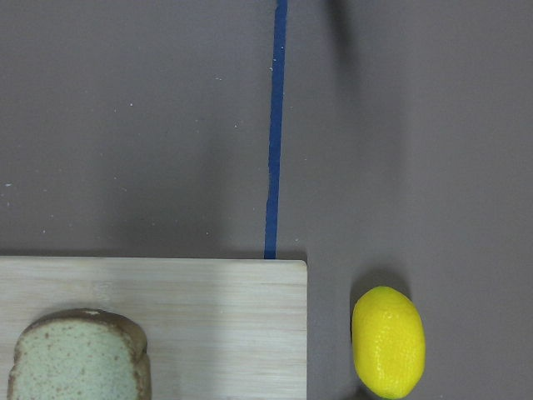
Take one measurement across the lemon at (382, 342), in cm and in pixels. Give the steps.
Actual span ≈ 5.3 cm
Opposite edges: (352, 342), (425, 342)
Span in pixels = 425 - 352 = 73 px
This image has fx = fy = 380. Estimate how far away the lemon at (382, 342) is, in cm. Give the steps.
Depth = focal length × actual span / span in pixels = 380 × 5.3 / 73 = 27.6 cm
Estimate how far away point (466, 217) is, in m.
0.320
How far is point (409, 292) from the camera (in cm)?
32.3
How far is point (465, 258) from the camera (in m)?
0.321
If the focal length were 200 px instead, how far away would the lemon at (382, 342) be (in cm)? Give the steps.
Depth = focal length × actual span / span in pixels = 200 × 5.3 / 73 = 14.5 cm
